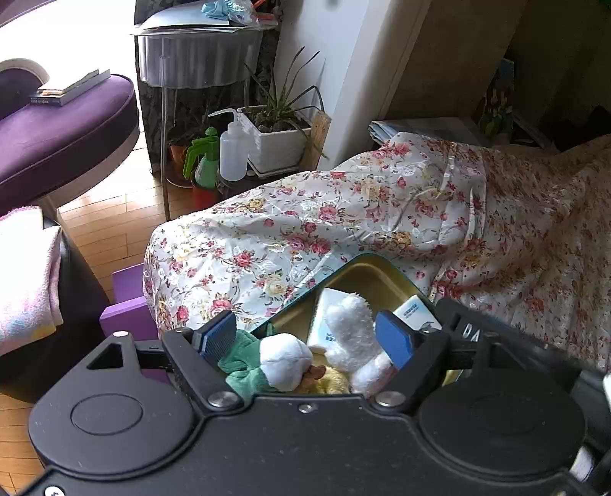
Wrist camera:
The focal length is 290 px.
nearest pick (pixel 93,287, pixel 333,313): pixel 333,313
pixel 138,199 depth: 84.9 cm
pixel 467,88 z-depth: 50.1 cm
